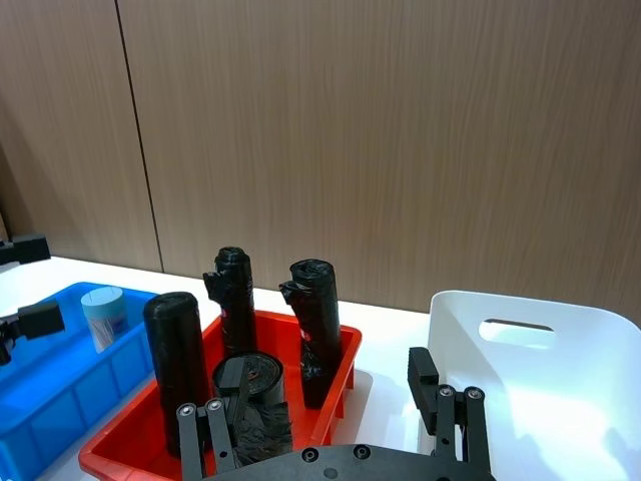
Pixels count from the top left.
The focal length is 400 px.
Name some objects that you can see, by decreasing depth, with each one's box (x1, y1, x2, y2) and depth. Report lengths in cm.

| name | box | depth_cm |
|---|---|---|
| blue plastic bin | [0, 283, 155, 481] | 49.4 |
| black garbage bag roll | [203, 247, 256, 356] | 42.9 |
| white plastic bin | [428, 291, 641, 481] | 42.8 |
| black garbage bag roll | [279, 260, 342, 409] | 38.1 |
| red plastic bin | [78, 311, 362, 481] | 34.3 |
| black garbage bag roll | [143, 292, 210, 457] | 32.5 |
| black garbage bag roll | [212, 352, 285, 406] | 24.8 |

